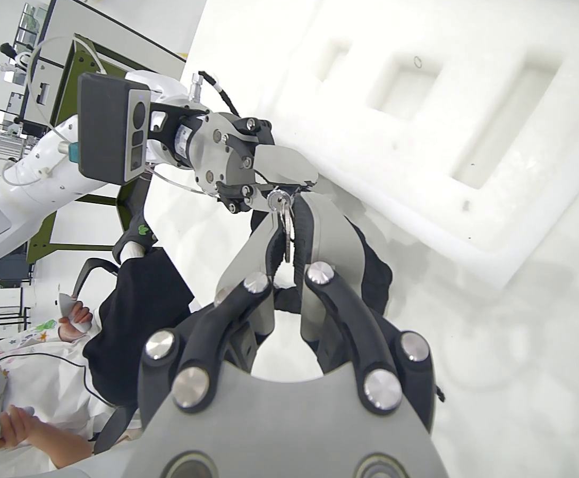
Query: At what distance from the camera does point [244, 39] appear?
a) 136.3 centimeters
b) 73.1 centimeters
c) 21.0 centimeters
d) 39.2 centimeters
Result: d) 39.2 centimeters
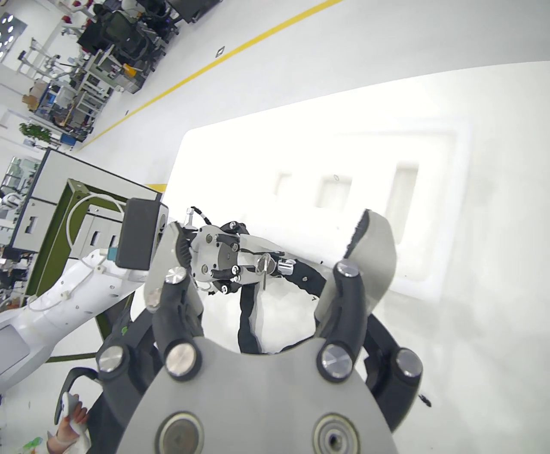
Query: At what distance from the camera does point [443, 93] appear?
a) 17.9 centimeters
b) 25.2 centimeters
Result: b) 25.2 centimeters
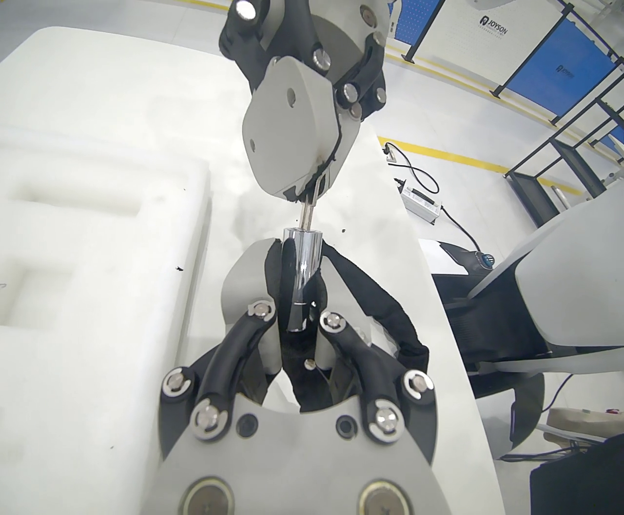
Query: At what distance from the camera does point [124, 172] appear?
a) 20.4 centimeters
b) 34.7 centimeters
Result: a) 20.4 centimeters
